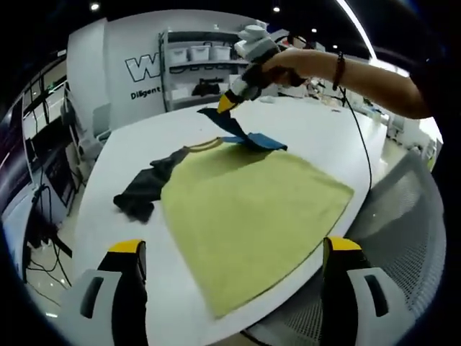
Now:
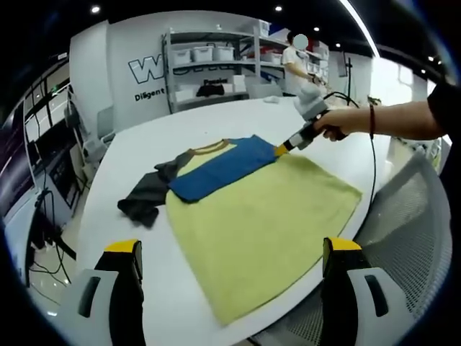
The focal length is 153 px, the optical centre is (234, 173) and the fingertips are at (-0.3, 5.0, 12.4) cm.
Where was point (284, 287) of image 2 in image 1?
[278, 279]
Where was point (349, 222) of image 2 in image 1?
[341, 217]
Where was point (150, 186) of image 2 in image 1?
[145, 182]
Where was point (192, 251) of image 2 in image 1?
[186, 245]
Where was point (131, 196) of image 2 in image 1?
[127, 192]
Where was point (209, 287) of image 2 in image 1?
[203, 279]
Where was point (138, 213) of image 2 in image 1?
[134, 208]
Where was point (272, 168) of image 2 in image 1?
[265, 164]
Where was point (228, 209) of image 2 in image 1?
[222, 203]
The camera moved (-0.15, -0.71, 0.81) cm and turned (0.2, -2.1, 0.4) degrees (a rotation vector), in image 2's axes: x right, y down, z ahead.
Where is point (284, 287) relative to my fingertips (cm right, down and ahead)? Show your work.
In image 1: (278, 279)
Lens distortion: too large to triangulate
Depth by eye: about 14.9 cm
Right of the camera: about 6.6 cm
Down from the camera: about 14.9 cm
Offset = (right, down, depth) - fingertips = (6.6, 14.9, 14.9) - (-0.3, 5.0, 12.4) = (6.9, 9.9, 2.5) cm
Would closing now pinch that exact spot? no
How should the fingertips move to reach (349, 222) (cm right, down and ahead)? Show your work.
In image 1: (341, 217)
Lens distortion: too large to triangulate
Depth by eye: about 21.4 cm
Right of the camera: about 21.6 cm
Down from the camera: about 9.2 cm
Offset = (right, down, depth) - fingertips = (21.6, 9.2, 21.4) - (-0.3, 5.0, 12.4) = (21.9, 4.2, 9.0) cm
Would closing now pinch that exact spot? no
